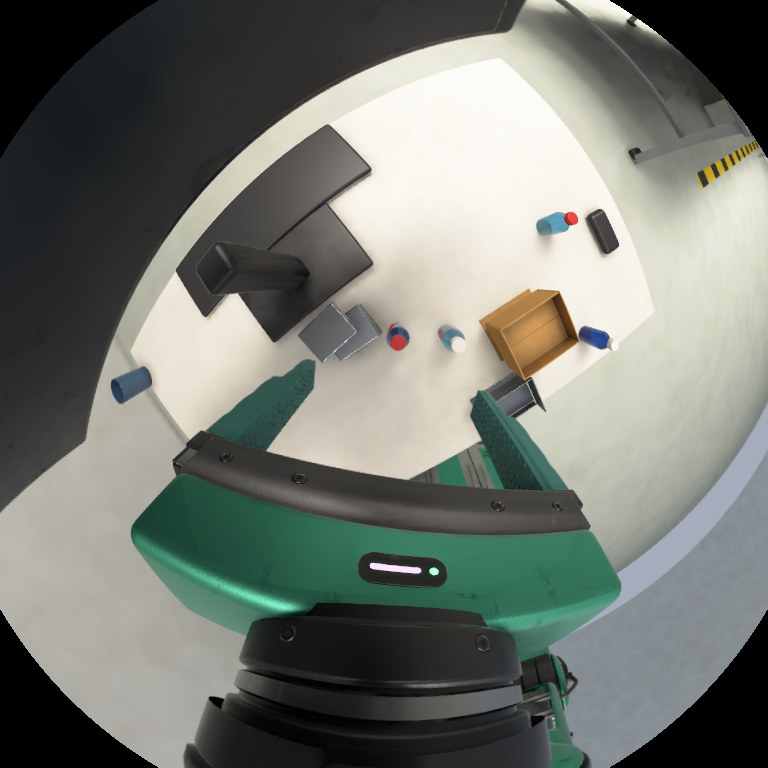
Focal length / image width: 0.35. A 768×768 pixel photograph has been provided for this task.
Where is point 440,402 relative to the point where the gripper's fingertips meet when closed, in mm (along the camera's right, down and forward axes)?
(111, 35, 350)

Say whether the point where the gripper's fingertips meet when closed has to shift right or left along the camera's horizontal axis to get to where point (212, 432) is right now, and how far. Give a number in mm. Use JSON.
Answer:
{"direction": "left", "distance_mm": 79}

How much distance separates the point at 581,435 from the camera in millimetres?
1389

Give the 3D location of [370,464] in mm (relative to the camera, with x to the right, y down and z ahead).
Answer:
(-32, 193, 624)

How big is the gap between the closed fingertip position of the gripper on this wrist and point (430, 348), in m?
0.330

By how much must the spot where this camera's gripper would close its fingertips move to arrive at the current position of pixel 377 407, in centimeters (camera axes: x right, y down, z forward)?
(-2.3, 4.6, 36.2)

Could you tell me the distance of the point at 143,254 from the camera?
0.119 meters

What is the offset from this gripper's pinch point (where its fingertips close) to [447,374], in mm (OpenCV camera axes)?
(120, -23, 328)

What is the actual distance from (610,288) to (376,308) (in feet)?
1.796

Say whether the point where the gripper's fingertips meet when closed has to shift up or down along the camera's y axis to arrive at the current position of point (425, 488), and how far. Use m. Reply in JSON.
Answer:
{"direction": "down", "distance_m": 0.027}

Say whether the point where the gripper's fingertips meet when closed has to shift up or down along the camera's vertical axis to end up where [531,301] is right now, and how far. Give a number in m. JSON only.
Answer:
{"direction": "up", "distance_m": 0.144}

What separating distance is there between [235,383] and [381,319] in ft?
1.230

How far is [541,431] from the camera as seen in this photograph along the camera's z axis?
4.562 ft

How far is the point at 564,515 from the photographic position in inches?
2.59

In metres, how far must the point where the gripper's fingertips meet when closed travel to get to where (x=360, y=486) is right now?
0.140

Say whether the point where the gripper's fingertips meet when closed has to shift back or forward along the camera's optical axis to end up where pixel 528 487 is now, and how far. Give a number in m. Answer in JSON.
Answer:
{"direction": "back", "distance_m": 0.102}

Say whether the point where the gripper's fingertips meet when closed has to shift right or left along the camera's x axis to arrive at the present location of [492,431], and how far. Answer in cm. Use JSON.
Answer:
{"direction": "right", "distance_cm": 6.1}

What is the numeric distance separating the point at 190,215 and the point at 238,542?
1788mm

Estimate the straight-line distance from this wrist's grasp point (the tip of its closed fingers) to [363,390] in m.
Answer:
0.354

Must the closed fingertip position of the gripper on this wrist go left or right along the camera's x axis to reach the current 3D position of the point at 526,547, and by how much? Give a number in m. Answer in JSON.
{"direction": "right", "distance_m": 0.028}
